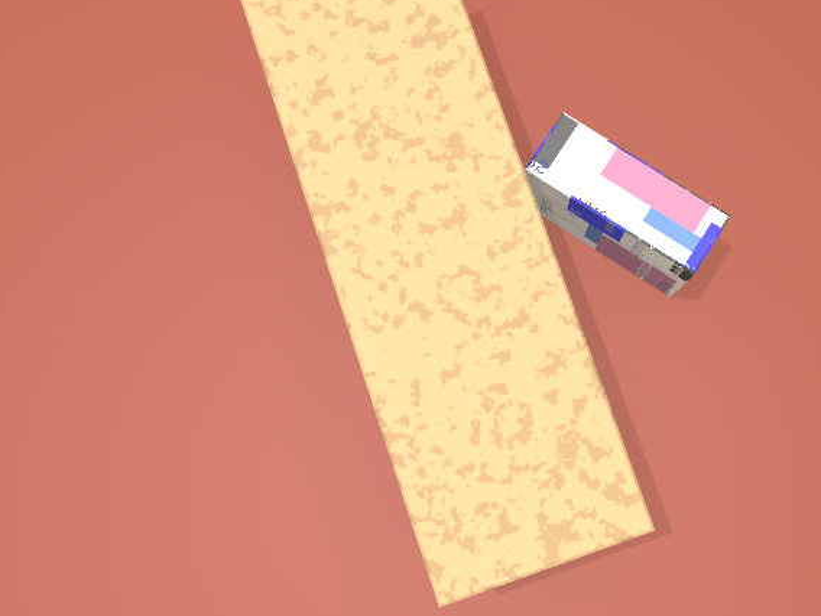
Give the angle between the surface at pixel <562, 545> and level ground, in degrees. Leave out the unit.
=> 0
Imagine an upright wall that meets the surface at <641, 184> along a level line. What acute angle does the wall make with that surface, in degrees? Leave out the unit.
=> 90
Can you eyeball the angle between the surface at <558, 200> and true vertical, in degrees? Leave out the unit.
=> 0
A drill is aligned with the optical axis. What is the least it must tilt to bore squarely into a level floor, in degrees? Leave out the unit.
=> 10
